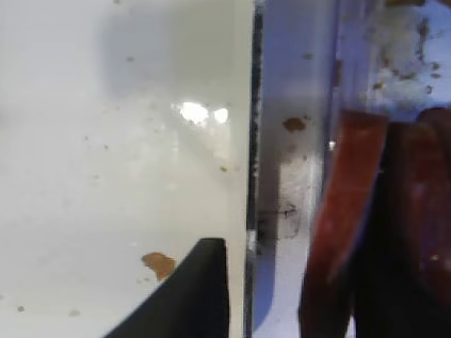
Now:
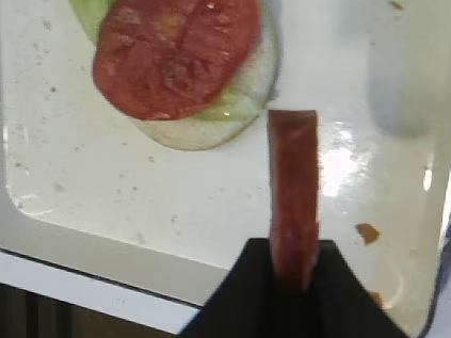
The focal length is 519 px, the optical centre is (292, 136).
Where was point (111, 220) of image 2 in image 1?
out of view
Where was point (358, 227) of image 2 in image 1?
[146, 259]
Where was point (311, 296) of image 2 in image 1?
on the gripper
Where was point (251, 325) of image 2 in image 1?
on the gripper
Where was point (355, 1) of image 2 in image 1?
out of view
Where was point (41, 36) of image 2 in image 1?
out of view
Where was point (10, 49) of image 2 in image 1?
out of view
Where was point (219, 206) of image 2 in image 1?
out of view
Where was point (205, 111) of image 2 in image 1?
out of view
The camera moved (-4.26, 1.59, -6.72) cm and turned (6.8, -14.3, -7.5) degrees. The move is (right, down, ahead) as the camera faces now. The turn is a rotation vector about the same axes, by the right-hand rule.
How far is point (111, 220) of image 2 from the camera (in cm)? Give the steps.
In image 1: out of view, so can't triangulate
Depth by eye ≈ 28.8 cm
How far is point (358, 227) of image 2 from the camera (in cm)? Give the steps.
In image 1: (146, 259)
Lens distortion: small
Without the rotation = (146, 259) rotated by (-6.8, 14.3, 7.5) degrees = (258, 308)
Parallax in x = 258 − 358 = -100 px
Pixels from centre = 258 − 292 = -34 px
Depth = (focal length × move right − pixels from centre × move ahead) ÷ parallax = (519 × (-4.26) − (-34) × (-6.72)) ÷ (-100) = (-2210.94 − 228.48) ÷ (-100) = -2439.42 ÷ (-100) = 24.4 cm
